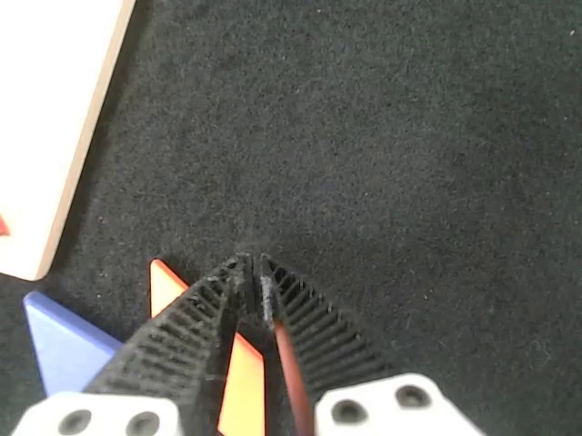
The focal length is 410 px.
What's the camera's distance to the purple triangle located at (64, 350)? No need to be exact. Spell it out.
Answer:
Thirteen centimetres
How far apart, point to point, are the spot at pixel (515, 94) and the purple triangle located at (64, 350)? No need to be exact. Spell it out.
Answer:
Seventeen centimetres
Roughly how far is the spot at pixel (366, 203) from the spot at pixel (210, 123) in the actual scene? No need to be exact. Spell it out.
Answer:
Six centimetres
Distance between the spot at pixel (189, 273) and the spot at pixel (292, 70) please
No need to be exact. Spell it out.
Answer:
Eight centimetres
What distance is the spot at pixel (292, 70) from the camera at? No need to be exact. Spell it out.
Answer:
Fourteen centimetres
